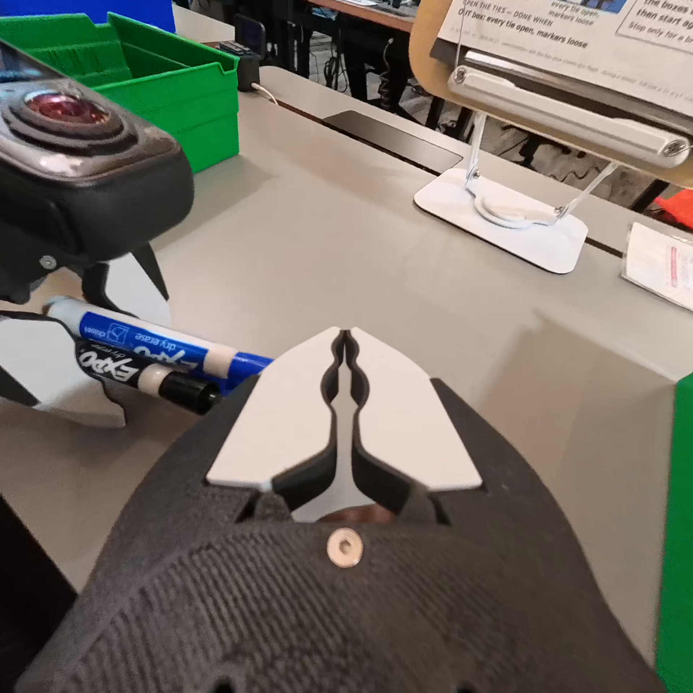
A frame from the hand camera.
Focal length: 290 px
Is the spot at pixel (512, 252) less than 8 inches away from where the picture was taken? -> no
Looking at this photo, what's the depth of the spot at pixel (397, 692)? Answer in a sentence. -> That's 1.5 inches.
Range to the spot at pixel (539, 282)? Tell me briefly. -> Roughly 13.5 inches from the viewpoint.
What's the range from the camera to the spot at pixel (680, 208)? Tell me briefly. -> Looks like 78.4 inches.
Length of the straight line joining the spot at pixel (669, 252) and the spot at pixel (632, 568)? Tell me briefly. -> About 18.4 inches apart.
